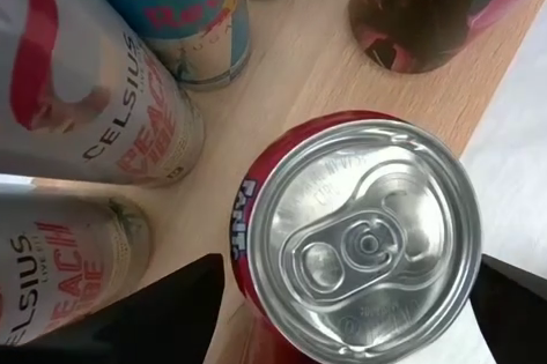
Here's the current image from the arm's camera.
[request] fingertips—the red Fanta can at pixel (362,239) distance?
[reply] Something like 1.2 in.
